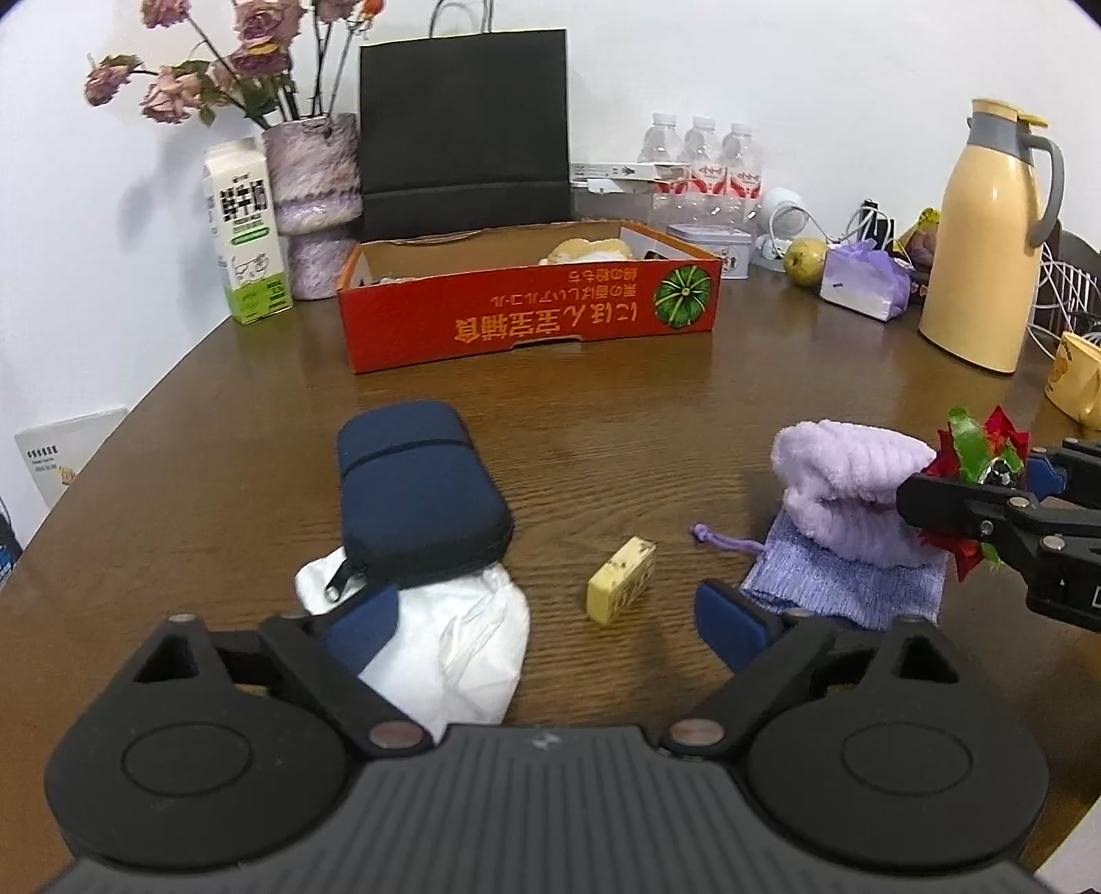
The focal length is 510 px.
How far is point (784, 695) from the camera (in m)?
0.068
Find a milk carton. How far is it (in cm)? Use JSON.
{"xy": [234, 172], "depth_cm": 44.6}
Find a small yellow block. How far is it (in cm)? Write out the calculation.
Position in the image: (621, 578)
Endpoints: (588, 613), (656, 545)
Span in the image = sqrt((656 - 588)**2 + (613 - 545)**2) = 96 px
Actual span ~ 3.7 cm
Distance = focal length * actual span / span in the image = 510 * 3.7 / 96 = 19.7 cm
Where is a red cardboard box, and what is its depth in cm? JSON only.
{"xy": [475, 293], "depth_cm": 37.5}
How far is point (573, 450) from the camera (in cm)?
29.3
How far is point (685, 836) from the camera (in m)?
0.041
